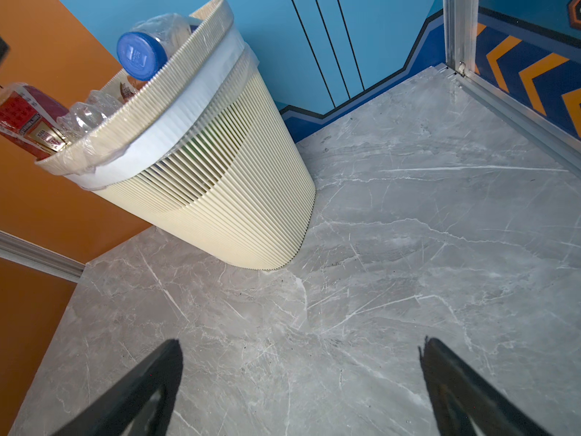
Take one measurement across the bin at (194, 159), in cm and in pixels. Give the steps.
Physical size: about 29.1 cm
Edges: (139, 91), (295, 254)
Apparent size = sqrt((295 - 139)^2 + (254 - 91)^2) = 226 px
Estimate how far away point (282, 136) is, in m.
0.371
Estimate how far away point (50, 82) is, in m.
0.451
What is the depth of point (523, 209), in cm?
29.7
